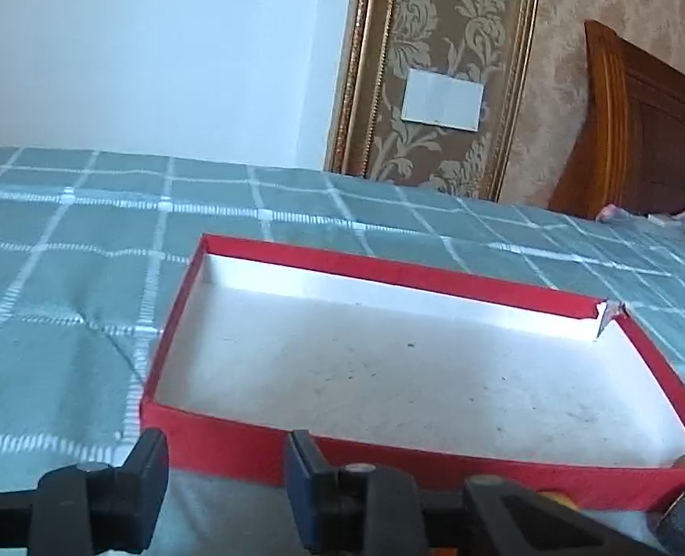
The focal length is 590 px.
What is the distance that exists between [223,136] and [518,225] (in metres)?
0.481

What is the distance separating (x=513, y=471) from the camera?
0.230m

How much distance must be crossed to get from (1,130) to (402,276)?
660 mm

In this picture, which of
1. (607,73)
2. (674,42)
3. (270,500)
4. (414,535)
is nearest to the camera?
(414,535)

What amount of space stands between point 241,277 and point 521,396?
196 mm

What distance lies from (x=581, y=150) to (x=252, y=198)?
0.917 metres

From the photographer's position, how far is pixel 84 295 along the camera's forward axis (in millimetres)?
332

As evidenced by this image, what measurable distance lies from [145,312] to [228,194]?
0.819ft

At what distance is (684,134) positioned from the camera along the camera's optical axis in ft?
4.481

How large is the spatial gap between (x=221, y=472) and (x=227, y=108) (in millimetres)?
755

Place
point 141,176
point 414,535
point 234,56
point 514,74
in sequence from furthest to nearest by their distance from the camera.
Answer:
point 514,74, point 234,56, point 141,176, point 414,535

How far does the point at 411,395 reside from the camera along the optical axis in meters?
0.314

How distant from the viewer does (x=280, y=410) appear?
279 mm

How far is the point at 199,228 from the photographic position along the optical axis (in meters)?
0.471

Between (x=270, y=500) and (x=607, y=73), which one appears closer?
(x=270, y=500)

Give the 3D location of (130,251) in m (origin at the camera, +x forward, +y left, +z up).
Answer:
(0.406, 0.153, 0.021)

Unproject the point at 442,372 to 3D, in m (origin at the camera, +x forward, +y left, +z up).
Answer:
(0.344, -0.061, -0.055)

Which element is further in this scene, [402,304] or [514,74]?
[514,74]

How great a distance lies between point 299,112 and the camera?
946 millimetres

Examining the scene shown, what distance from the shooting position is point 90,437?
230 mm

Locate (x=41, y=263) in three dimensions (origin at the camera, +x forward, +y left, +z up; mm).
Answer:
(359, 203, 11)

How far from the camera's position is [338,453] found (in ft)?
0.723

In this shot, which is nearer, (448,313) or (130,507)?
(130,507)
